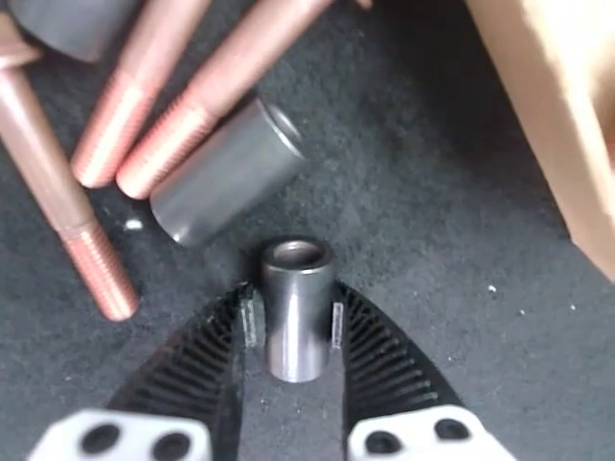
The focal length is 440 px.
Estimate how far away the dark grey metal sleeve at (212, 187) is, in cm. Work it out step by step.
True span ≈ 4.3 cm
Opposite edges: (163, 228), (292, 123)
Span in the image = √((292 - 163)² + (228 - 123)²) = 166 px
Depth = focal length · true span / span in the image = 440 · 4.3 / 166 = 11.4 cm
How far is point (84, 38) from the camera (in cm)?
9.4
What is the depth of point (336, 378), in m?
0.15
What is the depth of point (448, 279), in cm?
13.7
